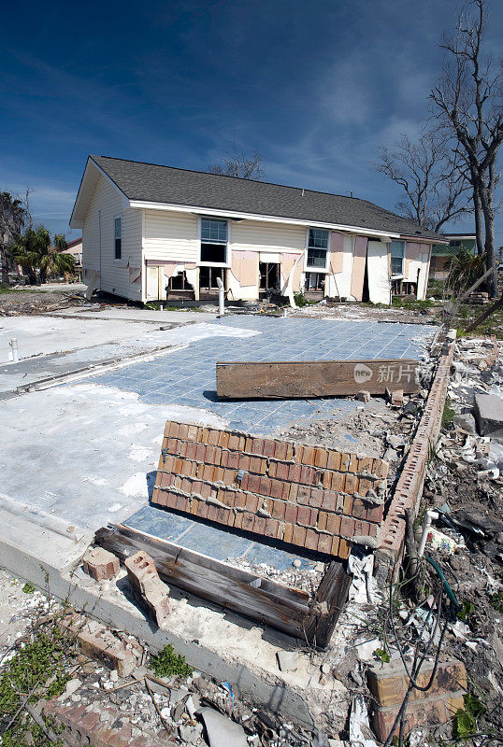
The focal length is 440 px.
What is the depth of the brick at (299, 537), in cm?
289.1
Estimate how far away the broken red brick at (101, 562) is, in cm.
272.9
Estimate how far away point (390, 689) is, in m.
2.021
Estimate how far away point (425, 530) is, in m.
2.876
